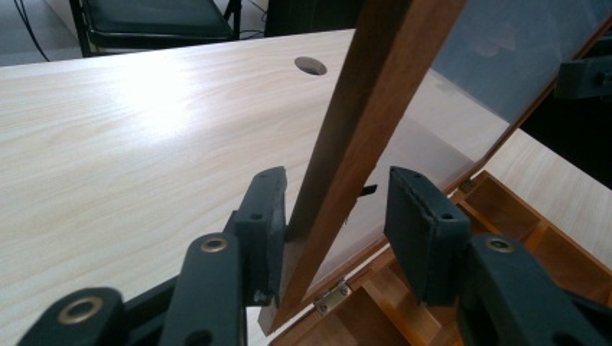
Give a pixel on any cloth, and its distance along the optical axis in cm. not in this picture
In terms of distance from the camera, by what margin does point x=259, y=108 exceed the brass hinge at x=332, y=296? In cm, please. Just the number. 17.5
